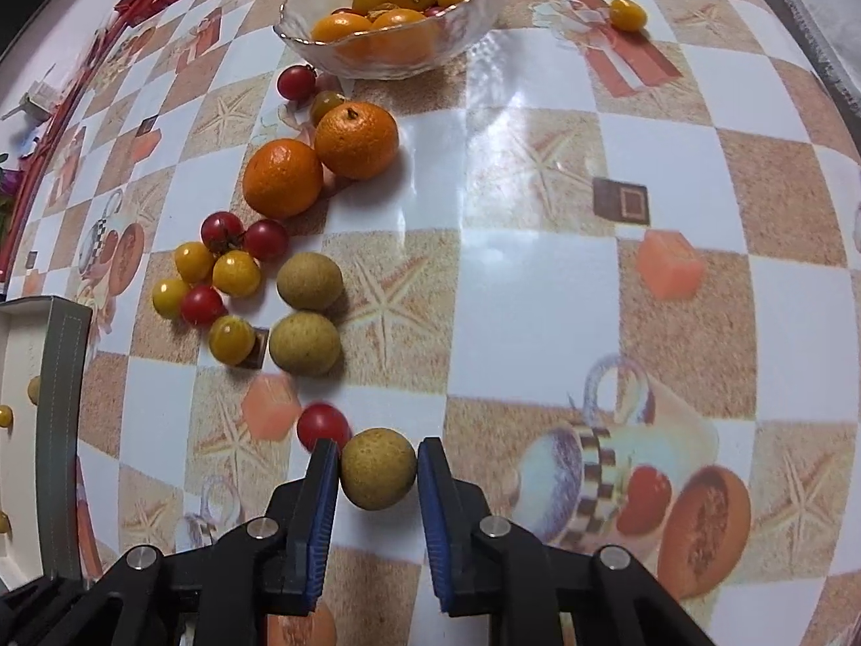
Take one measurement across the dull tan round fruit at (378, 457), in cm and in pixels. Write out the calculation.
Actual size ≈ 2.5 cm
Opposite edges: (375, 510), (381, 428)
Apparent size = sqrt((381 - 375)^2 + (510 - 428)^2) = 82 px
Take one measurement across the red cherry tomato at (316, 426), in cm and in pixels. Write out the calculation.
Actual size ≈ 2.0 cm
Opposite edges: (296, 428), (348, 424)
Apparent size = sqrt((348 - 296)^2 + (428 - 424)^2) = 52 px
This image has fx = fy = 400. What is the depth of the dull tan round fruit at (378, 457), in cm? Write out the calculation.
Depth = focal length * actual size / apparent size = 400 * 2.5 / 82 = 12.2 cm
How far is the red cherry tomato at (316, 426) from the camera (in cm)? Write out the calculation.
Depth = focal length * actual size / apparent size = 400 * 2.0 / 52 = 15.4 cm
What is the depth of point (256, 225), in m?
0.17
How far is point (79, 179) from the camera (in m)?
0.30
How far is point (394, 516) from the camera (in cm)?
14.5
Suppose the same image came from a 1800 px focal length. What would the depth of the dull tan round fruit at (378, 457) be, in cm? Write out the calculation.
Depth = focal length * actual size / apparent size = 1800 * 2.5 / 82 = 54.9 cm
